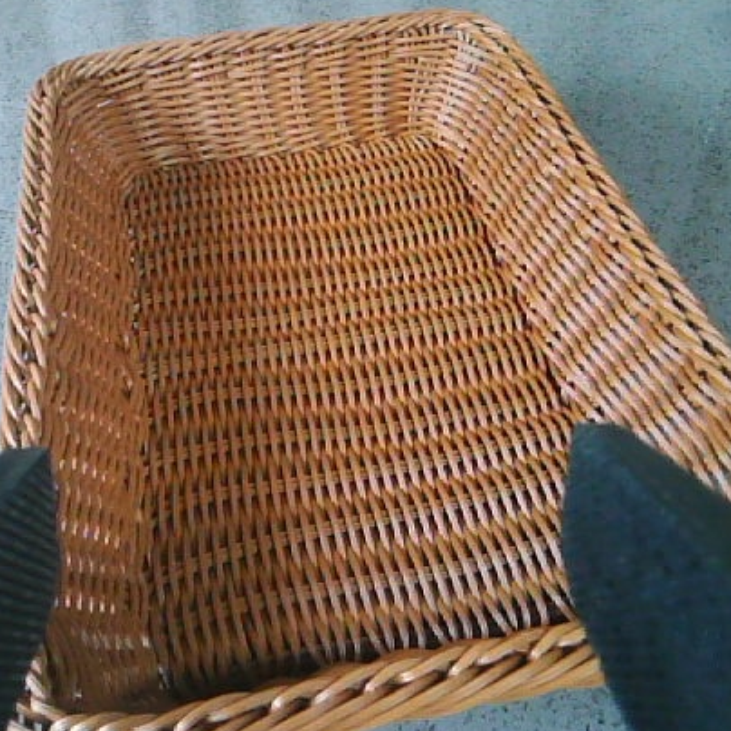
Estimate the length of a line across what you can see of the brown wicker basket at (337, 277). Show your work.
True size ~ 23.8 cm
Edge pixels: (1, 415), (719, 335)
Size in the image = sqrt((719 - 1)**2 + (415 - 335)**2) = 722 px
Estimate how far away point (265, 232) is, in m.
0.43
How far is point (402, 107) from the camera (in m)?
0.48
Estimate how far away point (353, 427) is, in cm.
34.2
